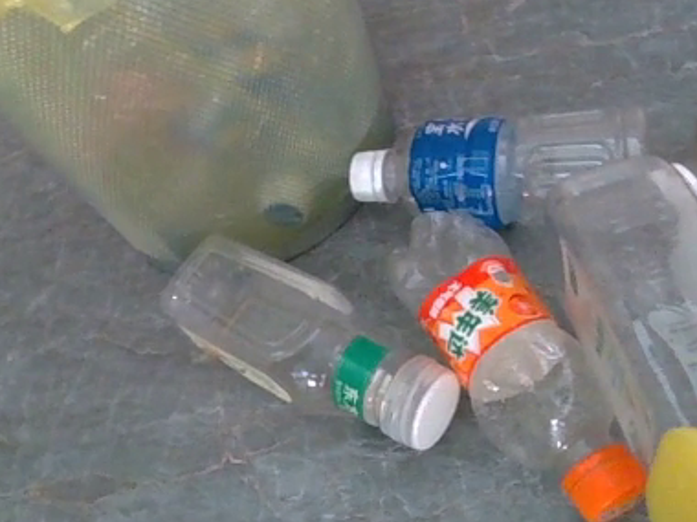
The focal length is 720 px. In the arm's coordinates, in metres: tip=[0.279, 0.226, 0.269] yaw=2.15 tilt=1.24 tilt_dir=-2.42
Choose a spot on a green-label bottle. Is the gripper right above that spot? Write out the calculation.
Green-label bottle: at (305, 350)
Spot straight below the gripper: below the picture
Gap right in the picture: about -0.074 m
Gap up in the picture: about 0.145 m
Picture right, in the arm's axes = (cos(yaw), sin(yaw)) = (cos(2.15), sin(2.15)) = (-0.547, 0.837)
Picture up, in the arm's axes = (-sin(yaw), cos(yaw)) = (-0.837, -0.547)
Move = gap right * picture right + gap up * picture up = -0.074 * (-0.547, 0.837) + 0.145 * (-0.837, -0.547) = (-0.081, -0.141) m
Target = tip + move = (0.279, 0.226) + (-0.081, -0.141) = (0.198, 0.085) m
Length of the move = sqrt((-0.081)^2 + (-0.141)^2) = 0.163 m
Lined up (within 0.02 m)? 0.163 >= 0.02, so no
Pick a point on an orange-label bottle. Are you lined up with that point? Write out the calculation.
Orange-label bottle: at (507, 356)
Spot straight below the gripper: below the picture
Gap right in the picture: about 0.018 m
Gap up in the picture: about 0.120 m
Picture right, in the arm's axes = (cos(yaw), sin(yaw)) = (cos(2.15), sin(2.15)) = (-0.547, 0.837)
Picture up, in the arm's axes = (-sin(yaw), cos(yaw)) = (-0.837, -0.547)
Move = gap right * picture right + gap up * picture up = 0.018 * (-0.547, 0.837) + 0.120 * (-0.837, -0.547) = (-0.110, -0.051) m
Target = tip + move = (0.279, 0.226) + (-0.110, -0.051) = (0.169, 0.175) m
Length of the move = sqrt((-0.110)^2 + (-0.051)^2) = 0.121 m
Lined up (within 0.02 m)? 0.121 >= 0.02, so no
